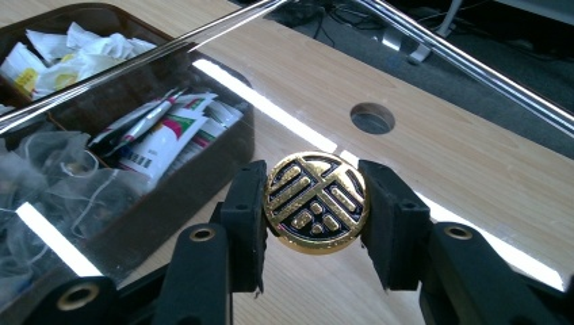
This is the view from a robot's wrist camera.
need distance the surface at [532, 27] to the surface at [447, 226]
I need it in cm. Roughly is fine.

about 222 centimeters

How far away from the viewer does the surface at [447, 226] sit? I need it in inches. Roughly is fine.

about 3 inches

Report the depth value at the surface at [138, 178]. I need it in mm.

about 206 millimeters

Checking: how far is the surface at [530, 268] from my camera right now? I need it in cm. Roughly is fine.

about 23 centimeters

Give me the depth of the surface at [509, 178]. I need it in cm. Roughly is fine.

about 29 centimeters

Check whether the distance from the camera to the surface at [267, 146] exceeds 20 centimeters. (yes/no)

yes

